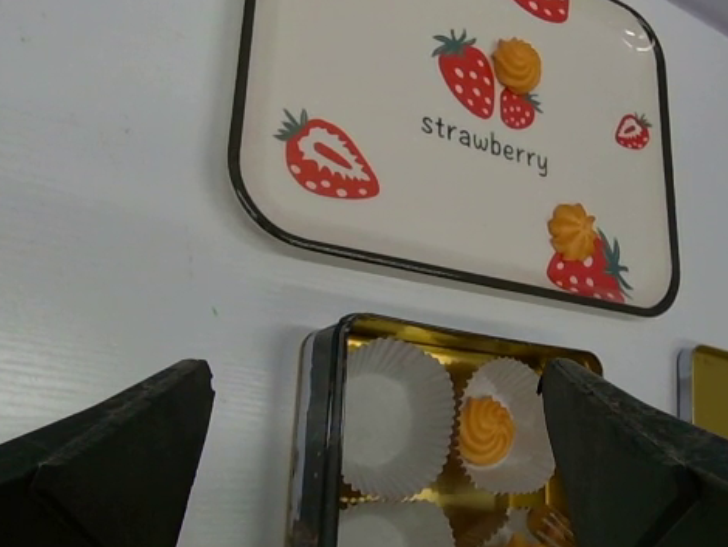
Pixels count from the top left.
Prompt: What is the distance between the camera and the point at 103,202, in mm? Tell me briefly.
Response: Approximately 298 millimetres.

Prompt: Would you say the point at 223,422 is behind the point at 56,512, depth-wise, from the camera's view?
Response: yep

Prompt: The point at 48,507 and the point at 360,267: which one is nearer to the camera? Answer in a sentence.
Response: The point at 48,507 is closer.

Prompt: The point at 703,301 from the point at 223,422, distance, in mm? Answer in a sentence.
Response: I get 405 millimetres.

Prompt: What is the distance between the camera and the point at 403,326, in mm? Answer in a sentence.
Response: I'd say 302 millimetres.

